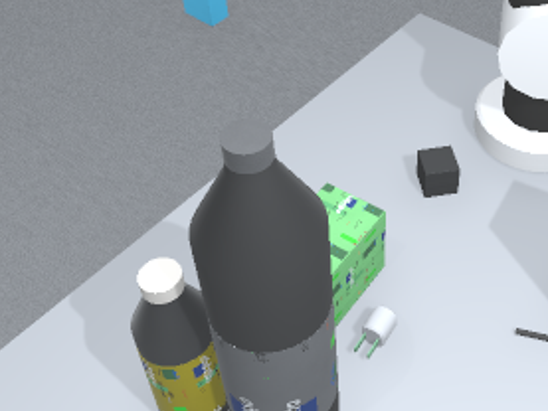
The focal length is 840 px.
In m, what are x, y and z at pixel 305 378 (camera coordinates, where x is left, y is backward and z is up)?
(-0.023, -0.610, -0.121)

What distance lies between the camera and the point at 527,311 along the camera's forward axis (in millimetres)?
755

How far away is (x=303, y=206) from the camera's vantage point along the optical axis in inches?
20.45

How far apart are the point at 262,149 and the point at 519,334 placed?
1.217ft

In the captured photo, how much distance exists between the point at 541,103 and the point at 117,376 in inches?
18.68

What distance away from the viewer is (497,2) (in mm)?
2605

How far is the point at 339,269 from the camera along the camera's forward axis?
714 millimetres

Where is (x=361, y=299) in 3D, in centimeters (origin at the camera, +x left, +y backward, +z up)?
(-8.0, -78.2, -8.6)

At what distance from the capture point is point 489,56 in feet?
3.282

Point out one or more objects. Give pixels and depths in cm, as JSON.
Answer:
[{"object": "plug", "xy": [378, 328], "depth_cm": 72.9}, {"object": "block", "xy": [438, 170], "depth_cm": 83.2}, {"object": "bottle", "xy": [177, 348], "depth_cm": 62.4}]

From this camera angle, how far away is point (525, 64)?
30.57 inches

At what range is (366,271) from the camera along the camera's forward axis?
770mm

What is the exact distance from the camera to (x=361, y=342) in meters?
0.736
